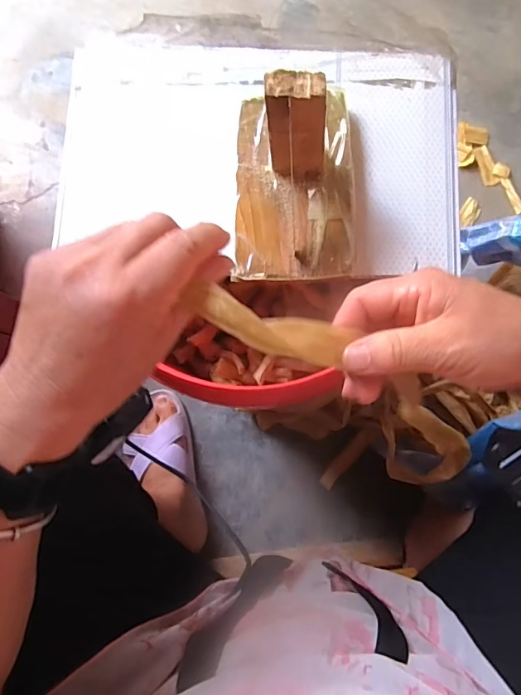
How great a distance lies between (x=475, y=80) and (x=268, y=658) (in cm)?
88.7

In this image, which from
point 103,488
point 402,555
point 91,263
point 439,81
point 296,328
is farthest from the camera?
point 402,555

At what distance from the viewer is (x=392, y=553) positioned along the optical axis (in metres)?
0.64

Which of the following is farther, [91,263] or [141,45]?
[141,45]

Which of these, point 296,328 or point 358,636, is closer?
point 296,328

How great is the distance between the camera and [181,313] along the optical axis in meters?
0.23

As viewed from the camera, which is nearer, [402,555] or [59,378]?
[59,378]

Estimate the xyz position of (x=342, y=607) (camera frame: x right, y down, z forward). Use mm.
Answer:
(67, 209, 373)

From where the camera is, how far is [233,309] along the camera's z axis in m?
0.23

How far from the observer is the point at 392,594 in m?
0.41

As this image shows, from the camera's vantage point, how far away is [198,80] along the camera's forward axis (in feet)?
1.25

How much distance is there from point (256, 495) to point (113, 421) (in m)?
0.46

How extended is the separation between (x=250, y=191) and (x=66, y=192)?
0.495 feet

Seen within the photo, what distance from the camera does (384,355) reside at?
0.769 ft

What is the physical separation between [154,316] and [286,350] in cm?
6.6

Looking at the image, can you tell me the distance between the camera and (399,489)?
0.65m

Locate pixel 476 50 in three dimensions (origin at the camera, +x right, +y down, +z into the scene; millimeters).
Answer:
(381, -522, 785)

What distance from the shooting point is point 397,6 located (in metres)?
0.82

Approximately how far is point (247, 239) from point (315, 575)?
1.069 ft

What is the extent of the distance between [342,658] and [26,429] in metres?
0.24

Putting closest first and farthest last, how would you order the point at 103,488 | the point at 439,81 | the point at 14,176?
the point at 439,81 < the point at 103,488 < the point at 14,176

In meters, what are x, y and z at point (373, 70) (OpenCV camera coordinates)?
(0.094, -0.229, 0.376)

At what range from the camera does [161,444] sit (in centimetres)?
65.8
